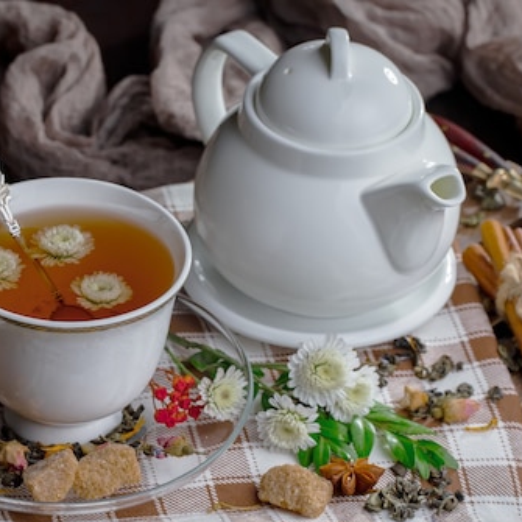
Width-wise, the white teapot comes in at 5.6 inches.
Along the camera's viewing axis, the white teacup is 30.1 inches out.
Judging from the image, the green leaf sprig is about 4.9 inches long.
